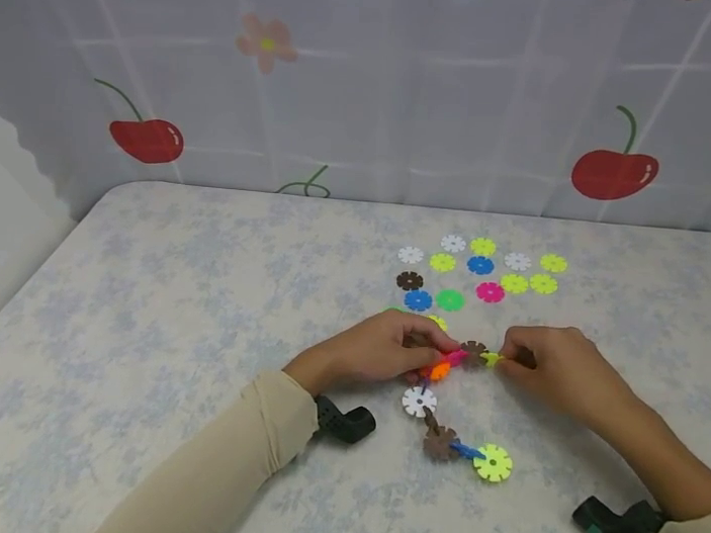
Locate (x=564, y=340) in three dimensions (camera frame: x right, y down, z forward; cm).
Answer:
(18.4, 7.2, 42.5)

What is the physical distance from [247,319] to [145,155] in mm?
334

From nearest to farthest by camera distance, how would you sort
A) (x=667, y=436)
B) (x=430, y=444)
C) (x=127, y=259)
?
(x=667, y=436)
(x=430, y=444)
(x=127, y=259)

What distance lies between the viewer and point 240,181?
0.710 meters

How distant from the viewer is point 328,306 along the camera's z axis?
1.853 feet

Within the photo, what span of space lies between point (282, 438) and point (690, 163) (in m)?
0.565

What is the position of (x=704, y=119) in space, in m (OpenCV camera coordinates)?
(0.381, -0.178, 0.520)

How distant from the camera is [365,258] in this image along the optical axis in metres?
0.616

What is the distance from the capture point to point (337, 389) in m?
0.489

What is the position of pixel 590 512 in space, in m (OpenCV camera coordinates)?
(0.184, 0.214, 0.381)

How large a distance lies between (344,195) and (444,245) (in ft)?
0.558

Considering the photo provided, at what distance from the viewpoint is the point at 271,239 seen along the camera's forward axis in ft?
2.114

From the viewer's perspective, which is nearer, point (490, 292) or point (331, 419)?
point (331, 419)

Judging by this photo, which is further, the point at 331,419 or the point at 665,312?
the point at 665,312

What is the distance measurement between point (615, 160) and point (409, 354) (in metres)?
0.376

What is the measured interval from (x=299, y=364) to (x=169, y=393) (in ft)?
0.499

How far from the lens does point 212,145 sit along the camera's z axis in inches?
26.34

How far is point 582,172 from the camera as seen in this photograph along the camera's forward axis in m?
0.601

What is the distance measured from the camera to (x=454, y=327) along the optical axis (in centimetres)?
53.9

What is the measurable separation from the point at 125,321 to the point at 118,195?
265 mm

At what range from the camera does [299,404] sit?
0.411 m

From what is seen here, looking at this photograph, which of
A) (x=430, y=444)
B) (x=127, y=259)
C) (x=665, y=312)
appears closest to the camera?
(x=430, y=444)

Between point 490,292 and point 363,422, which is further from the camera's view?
point 490,292
